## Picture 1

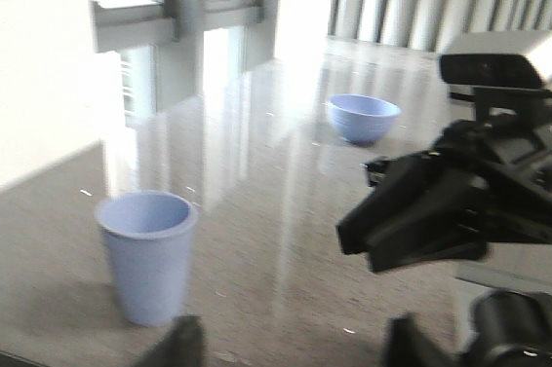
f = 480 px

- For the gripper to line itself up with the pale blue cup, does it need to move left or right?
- Left
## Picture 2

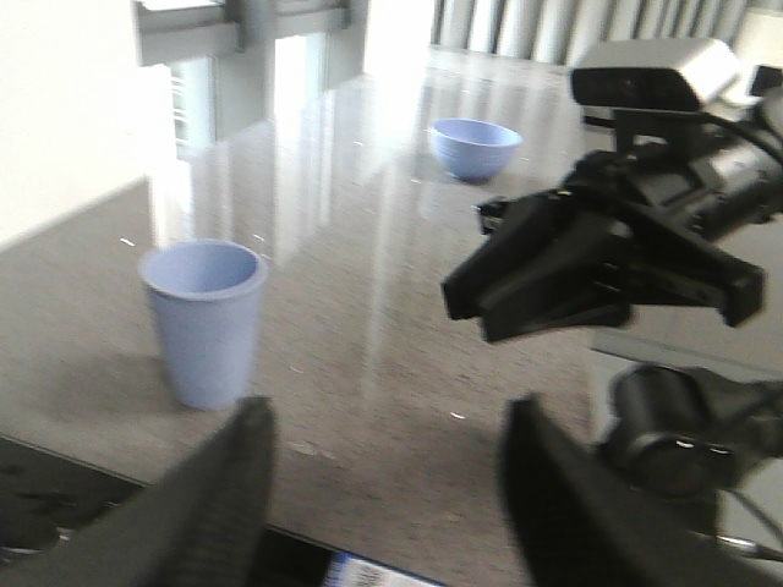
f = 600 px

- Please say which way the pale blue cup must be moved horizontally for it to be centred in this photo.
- Right
